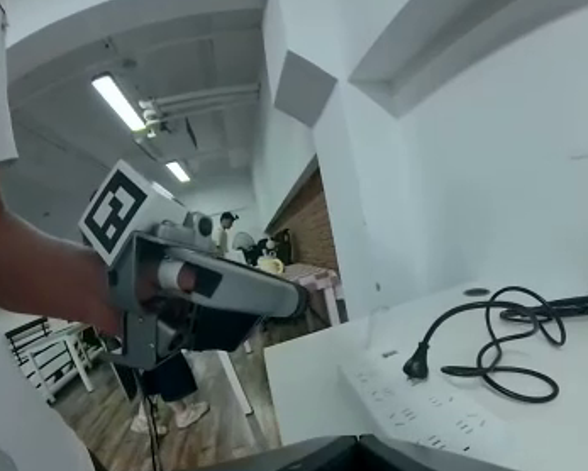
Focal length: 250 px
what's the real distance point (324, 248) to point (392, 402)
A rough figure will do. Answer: 212 centimeters
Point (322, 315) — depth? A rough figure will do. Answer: 273 centimeters
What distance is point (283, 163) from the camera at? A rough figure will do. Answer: 269 centimeters
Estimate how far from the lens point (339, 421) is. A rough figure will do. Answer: 23 centimeters
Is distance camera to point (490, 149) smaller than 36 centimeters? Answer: no
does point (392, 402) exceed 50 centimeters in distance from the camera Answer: no
